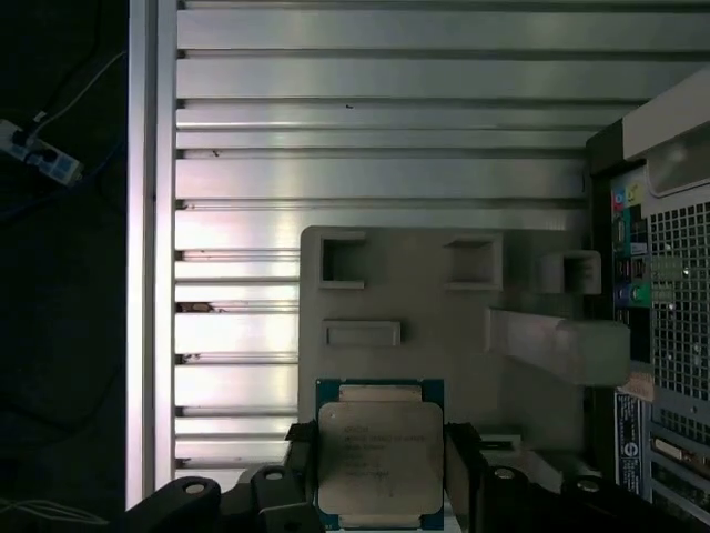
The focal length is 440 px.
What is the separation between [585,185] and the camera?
1.118 feet

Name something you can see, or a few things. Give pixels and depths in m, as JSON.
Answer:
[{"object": "grey tray", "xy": [444, 334], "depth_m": 0.331}, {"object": "slatted counter", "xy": [377, 111], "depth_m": 0.344}, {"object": "cpu", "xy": [379, 439], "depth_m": 0.144}]

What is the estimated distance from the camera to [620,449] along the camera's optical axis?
319 mm

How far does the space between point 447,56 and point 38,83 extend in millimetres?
1261

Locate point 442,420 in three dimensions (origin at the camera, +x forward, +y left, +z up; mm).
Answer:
(146, -29, -49)

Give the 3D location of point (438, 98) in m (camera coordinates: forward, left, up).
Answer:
(0.345, -0.066, 0.137)

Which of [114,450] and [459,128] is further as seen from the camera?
[114,450]

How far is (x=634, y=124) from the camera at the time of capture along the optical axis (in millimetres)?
277

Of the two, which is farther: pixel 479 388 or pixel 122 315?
pixel 122 315

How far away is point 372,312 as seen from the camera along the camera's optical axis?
1.085ft

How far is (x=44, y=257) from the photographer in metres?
1.119

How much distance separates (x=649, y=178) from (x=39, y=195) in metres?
1.325

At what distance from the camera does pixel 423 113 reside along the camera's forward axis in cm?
34.4

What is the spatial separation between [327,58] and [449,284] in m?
0.201

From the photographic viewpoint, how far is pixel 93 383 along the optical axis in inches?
43.98

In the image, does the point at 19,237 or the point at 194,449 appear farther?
the point at 19,237

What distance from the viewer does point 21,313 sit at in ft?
3.655

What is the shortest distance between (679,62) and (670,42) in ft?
0.058
